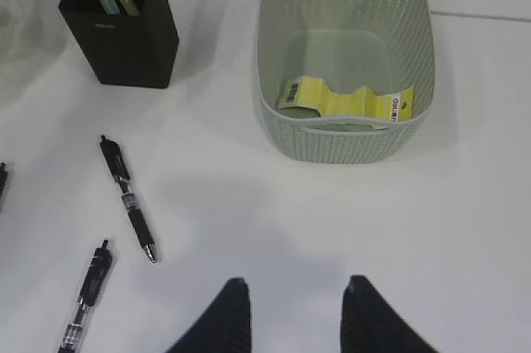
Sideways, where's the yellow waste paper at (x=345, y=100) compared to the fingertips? 0.062 metres to the right
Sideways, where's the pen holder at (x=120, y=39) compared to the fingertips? 0.153 metres to the left
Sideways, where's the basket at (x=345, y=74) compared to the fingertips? 0.065 metres to the right
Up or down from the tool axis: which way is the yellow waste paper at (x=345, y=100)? down
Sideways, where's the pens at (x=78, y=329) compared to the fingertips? 0.172 metres to the left
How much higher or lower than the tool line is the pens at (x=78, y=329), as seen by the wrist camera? 0.181 metres down
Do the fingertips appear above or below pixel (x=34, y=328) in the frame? above
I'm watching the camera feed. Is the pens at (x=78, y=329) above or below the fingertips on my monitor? below
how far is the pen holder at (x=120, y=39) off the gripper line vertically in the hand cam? 0.030 metres up
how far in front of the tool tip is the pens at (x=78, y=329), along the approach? around 0.199 metres
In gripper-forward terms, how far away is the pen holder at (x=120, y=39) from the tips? around 0.350 metres
